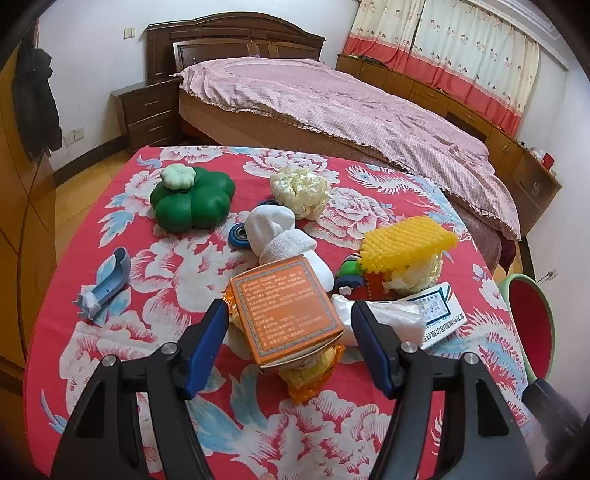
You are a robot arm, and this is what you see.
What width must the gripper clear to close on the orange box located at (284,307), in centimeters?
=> Probably around 4.5 centimeters.
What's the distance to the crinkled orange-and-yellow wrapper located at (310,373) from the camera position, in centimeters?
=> The crinkled orange-and-yellow wrapper located at (310,373) sits about 12.7 centimeters away.
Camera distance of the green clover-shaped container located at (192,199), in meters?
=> Depth: 0.203 meters.
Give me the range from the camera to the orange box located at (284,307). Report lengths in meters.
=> 0.105 meters from the camera.
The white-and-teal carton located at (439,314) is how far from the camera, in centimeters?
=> That's 16.6 centimeters.
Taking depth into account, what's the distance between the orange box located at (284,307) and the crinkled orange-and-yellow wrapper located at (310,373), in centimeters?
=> They're about 5.8 centimeters apart.
